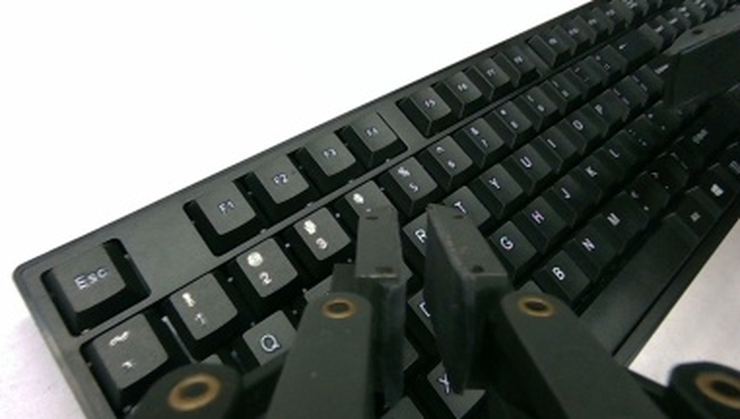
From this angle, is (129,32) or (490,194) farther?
(129,32)

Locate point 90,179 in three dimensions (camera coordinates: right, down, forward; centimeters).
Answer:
(-9.3, -1.0, 13.9)

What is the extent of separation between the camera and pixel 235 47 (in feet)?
0.598

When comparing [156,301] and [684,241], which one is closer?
[156,301]

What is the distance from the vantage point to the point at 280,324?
111mm

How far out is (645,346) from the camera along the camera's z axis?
15.7 cm

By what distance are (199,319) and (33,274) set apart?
1.66 inches

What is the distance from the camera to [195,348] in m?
0.106

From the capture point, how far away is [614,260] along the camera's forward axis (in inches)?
6.02

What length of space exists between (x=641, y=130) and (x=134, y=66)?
216mm

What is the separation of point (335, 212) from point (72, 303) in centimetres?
7.2

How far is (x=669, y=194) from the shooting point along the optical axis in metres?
0.171

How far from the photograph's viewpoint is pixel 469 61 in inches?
7.19

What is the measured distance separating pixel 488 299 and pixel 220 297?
7.1 cm

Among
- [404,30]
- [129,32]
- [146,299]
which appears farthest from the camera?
[404,30]

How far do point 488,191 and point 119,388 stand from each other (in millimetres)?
122

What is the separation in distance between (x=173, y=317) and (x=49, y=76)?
11.2 cm

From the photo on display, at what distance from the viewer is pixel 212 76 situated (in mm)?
172

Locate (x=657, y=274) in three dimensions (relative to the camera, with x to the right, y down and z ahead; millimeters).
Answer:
(106, 24, 152)

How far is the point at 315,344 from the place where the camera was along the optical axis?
60 millimetres

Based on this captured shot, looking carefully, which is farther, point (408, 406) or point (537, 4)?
point (537, 4)

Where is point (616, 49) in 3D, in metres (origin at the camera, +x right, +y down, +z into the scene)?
(0.125, -0.081, 0.210)

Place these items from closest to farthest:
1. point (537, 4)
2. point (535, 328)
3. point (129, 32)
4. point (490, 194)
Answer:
point (535, 328)
point (490, 194)
point (129, 32)
point (537, 4)
